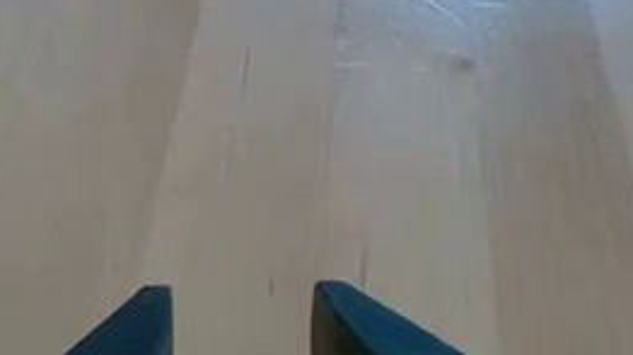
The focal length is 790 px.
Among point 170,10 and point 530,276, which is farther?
point 170,10

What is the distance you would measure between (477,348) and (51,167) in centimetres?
12.4

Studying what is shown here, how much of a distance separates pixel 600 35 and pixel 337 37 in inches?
3.88

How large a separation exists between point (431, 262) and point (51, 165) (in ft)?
0.36

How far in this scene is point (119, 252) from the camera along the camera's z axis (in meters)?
0.20

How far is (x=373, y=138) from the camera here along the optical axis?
24.9 cm

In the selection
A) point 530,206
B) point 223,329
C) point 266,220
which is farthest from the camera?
point 530,206

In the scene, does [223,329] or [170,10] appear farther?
[170,10]

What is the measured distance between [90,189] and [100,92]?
3.7 cm

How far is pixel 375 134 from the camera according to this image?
25.1 cm

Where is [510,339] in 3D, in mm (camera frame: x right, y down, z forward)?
(48, 42, 217)

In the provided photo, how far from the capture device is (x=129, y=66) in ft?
0.80

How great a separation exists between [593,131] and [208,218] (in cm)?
13.2

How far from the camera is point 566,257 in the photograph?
23.8 cm

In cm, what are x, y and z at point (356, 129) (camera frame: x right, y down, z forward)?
(1.1, -1.5, 25.1)

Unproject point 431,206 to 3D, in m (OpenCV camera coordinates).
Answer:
(0.031, 0.008, 0.238)

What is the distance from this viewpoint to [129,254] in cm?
20.4

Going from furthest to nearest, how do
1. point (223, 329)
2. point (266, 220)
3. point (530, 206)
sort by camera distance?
point (530, 206), point (266, 220), point (223, 329)

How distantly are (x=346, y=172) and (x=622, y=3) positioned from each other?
0.15 metres

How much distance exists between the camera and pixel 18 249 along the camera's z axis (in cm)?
19.7

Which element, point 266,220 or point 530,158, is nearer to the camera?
point 266,220

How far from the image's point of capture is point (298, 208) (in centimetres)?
22.6

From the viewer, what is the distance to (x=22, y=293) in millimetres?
190
